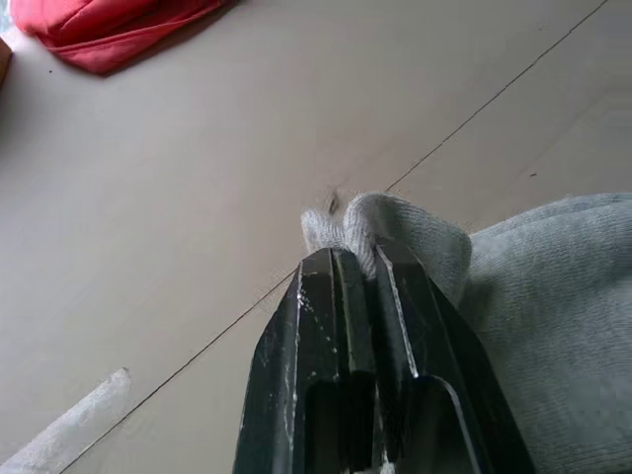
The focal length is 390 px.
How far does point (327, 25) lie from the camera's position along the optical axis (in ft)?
0.87

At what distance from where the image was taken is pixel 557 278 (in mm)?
111

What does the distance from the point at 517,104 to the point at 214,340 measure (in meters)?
0.18

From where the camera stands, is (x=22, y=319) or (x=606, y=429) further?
(x=22, y=319)

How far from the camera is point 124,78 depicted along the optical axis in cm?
29.8

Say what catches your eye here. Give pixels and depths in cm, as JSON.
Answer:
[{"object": "knit cloth", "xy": [554, 297], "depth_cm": 11.1}]

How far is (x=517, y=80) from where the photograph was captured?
19.5 centimetres

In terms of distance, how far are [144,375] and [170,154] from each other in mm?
134

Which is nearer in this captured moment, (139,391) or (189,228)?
(139,391)

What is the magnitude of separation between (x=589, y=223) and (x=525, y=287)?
0.090ft

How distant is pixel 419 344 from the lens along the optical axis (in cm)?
6.0

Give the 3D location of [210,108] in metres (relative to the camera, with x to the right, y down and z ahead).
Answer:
(-0.070, -0.082, 0.252)

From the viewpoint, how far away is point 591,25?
7.92 inches

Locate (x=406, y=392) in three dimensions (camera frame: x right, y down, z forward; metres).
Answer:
(0.013, 0.024, 0.058)

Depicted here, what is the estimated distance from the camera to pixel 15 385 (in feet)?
0.60

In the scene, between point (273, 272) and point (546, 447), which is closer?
point (546, 447)

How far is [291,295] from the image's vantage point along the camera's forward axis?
7.0cm

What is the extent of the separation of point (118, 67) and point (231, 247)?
0.713 ft
